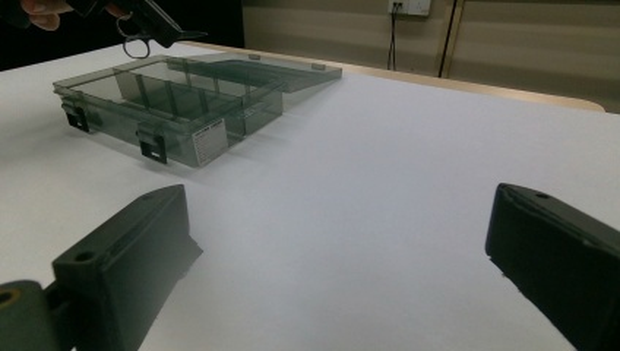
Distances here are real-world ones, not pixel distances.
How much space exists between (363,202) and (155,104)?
0.26 m

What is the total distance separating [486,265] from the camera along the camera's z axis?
0.17 meters

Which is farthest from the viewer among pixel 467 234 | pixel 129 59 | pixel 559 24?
pixel 559 24

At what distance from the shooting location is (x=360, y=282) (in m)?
0.17

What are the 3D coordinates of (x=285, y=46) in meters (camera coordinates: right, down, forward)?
(-0.128, -0.700, 1.722)

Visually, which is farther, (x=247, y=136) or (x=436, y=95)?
(x=436, y=95)

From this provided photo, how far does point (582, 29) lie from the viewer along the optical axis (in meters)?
1.16

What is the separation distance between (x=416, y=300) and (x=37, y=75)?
615 millimetres

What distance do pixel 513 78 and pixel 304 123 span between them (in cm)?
138.6

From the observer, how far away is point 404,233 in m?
0.20

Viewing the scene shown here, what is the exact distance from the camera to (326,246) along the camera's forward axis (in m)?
0.19

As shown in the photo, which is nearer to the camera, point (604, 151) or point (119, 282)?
point (119, 282)

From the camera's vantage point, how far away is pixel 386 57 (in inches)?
59.91

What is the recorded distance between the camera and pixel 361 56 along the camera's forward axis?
61.84 inches

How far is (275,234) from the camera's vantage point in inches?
7.82

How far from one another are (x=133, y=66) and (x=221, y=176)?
0.23m

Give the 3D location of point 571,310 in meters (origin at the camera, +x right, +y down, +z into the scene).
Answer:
(0.056, 0.029, 0.068)

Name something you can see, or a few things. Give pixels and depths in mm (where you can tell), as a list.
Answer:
- box [174, 103]: 330 mm
- ring [136, 48]
